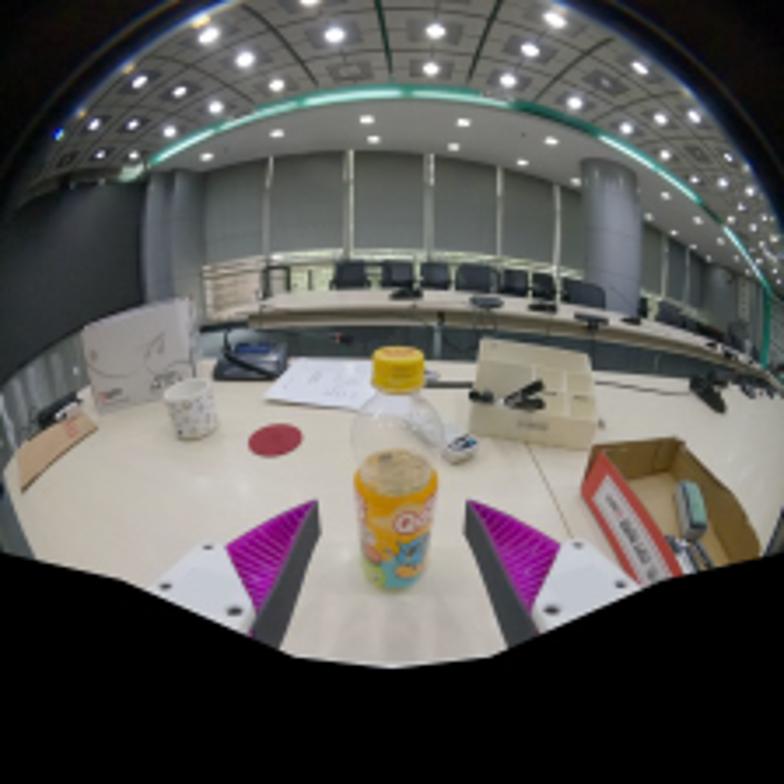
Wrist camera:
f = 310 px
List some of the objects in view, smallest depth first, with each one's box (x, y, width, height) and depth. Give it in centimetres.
orange juice bottle: [354, 346, 90, 242], 17.5 cm
white patterned cup: [164, 378, 53, 63], 41.7 cm
white box: [469, 340, 129, 108], 41.9 cm
black clip: [504, 382, 42, 28], 42.4 cm
red round coaster: [248, 424, 53, 34], 46.0 cm
white paper sheet: [266, 357, 108, 53], 64.2 cm
black office chair: [564, 276, 42, 32], 275.7 cm
black office chair: [455, 262, 39, 32], 455.9 cm
black office chair: [329, 259, 42, 31], 458.5 cm
black office chair: [259, 266, 31, 35], 462.5 cm
black office chair: [382, 259, 31, 28], 466.3 cm
black office chair: [420, 262, 32, 28], 477.0 cm
black office chair: [500, 270, 28, 28], 481.2 cm
black office chair: [532, 273, 24, 28], 506.6 cm

